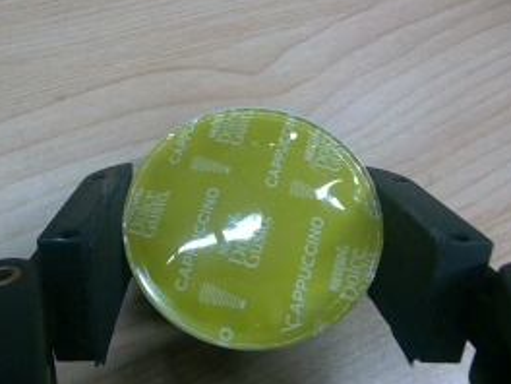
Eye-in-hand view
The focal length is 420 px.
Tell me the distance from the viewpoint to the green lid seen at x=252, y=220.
7.5 centimeters

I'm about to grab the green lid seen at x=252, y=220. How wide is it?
4.7 centimeters

